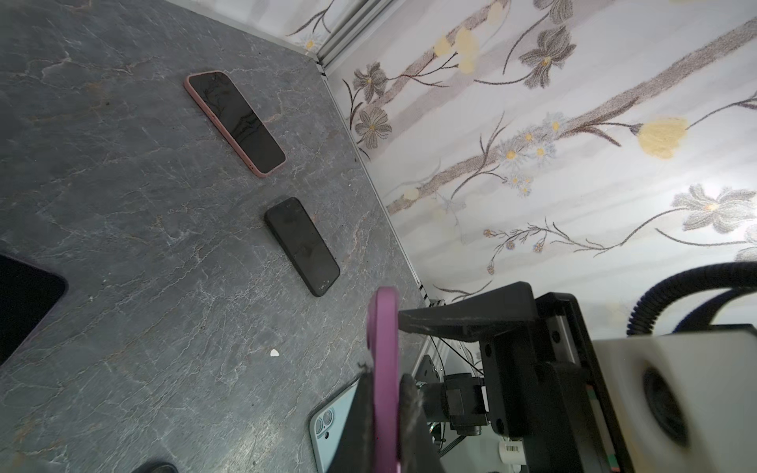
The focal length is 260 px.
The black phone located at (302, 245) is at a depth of 42.0 centimeters.
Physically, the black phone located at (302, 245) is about 15.1 centimeters in length.
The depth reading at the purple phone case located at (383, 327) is 8.5 centimeters.
